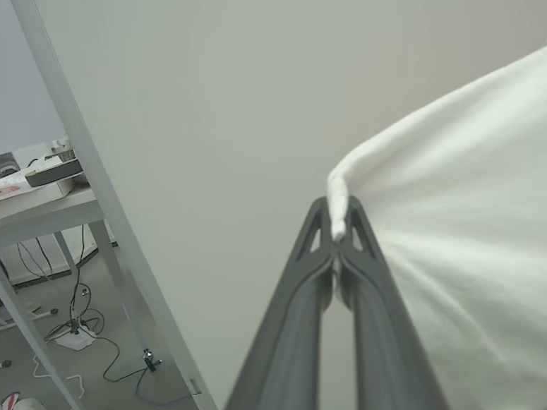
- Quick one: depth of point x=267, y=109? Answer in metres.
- 0.404 metres
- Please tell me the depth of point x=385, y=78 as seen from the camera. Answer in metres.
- 0.378 metres
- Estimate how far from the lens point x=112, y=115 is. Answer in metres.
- 0.425 metres
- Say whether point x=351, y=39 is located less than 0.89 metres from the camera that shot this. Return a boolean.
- True
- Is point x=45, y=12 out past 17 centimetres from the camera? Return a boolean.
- True
